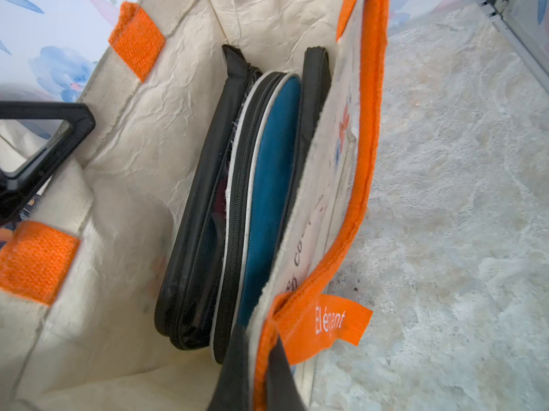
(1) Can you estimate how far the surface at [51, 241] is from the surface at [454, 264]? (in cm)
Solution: roughly 38.7 cm
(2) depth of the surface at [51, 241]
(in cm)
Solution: roughly 12.9 cm
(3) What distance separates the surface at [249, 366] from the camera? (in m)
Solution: roughly 0.068 m
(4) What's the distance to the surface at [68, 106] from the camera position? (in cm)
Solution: roughly 13.6 cm
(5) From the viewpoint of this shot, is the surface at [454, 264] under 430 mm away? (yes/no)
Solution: yes
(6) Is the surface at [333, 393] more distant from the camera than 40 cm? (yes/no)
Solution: no
